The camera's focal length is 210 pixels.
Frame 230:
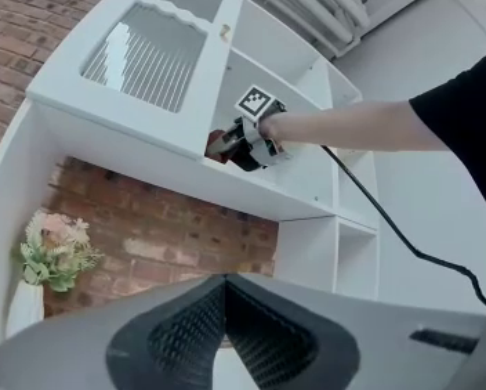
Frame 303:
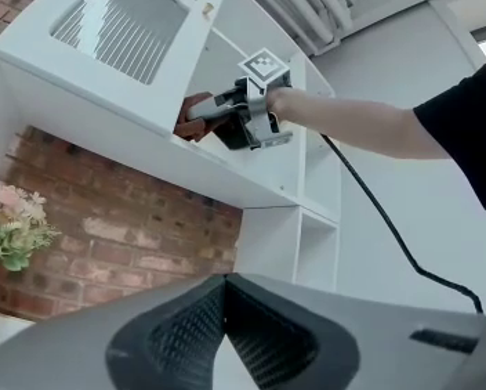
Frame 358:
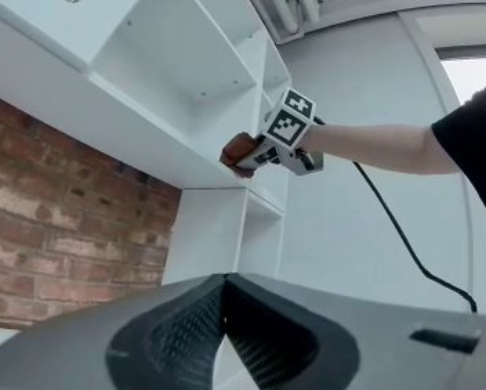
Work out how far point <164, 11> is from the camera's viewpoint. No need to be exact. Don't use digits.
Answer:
thirty-six centimetres
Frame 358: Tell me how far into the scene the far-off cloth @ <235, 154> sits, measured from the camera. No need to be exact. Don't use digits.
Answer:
forty-five centimetres
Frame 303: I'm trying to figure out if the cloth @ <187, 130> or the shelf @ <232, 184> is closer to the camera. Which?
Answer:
the cloth
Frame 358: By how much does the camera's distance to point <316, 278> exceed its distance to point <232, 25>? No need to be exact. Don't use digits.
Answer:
thirty centimetres
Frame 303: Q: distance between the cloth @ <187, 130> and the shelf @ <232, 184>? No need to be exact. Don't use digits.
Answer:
twenty centimetres
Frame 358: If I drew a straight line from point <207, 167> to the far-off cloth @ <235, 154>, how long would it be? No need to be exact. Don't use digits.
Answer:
seven centimetres
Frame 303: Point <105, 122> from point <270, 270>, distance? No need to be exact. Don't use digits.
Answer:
fifty-five centimetres
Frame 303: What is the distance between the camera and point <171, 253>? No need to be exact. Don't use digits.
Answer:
sixty-three centimetres
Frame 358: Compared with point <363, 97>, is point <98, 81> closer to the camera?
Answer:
yes
